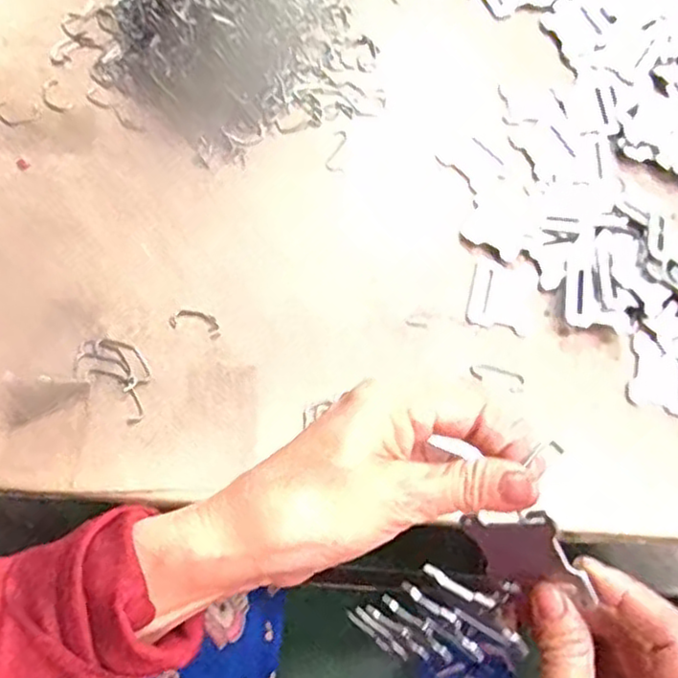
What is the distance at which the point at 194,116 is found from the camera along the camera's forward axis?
53.9 cm

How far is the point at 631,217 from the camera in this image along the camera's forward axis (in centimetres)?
50.8

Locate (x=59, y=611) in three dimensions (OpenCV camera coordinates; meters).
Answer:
(-0.102, 0.100, 0.256)

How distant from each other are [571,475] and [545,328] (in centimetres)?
10.3

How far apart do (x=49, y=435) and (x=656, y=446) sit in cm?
39.2

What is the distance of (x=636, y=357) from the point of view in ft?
1.563

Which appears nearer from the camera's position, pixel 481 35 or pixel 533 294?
pixel 533 294

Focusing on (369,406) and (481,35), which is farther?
(481,35)

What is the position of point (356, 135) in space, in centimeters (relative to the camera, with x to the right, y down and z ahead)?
(1.4, -16.1, 55.0)

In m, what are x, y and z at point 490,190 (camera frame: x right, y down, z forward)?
(0.116, -0.114, 0.533)

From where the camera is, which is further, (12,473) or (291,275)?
(291,275)

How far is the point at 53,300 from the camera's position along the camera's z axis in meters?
0.476

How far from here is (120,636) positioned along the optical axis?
249mm

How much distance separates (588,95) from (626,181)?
0.090 metres

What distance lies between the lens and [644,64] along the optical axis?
22.61 inches

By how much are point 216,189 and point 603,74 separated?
1.091 feet

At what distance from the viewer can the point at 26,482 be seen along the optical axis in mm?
432

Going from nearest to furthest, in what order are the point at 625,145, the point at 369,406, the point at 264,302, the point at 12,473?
the point at 369,406 → the point at 12,473 → the point at 264,302 → the point at 625,145

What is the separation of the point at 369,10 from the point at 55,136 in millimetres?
288

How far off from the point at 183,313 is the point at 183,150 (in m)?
0.138

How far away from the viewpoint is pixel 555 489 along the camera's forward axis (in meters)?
0.441

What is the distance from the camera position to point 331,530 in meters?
0.245

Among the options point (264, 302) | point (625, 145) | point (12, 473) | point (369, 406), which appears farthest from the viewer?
point (625, 145)
